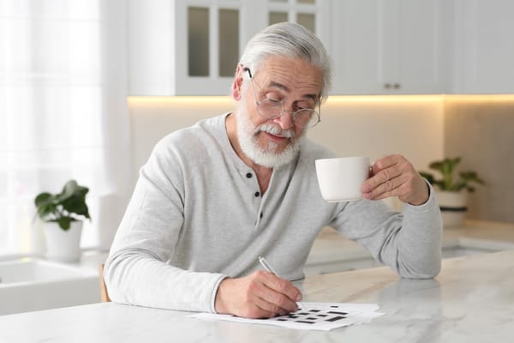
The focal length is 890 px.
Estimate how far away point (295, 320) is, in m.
1.61
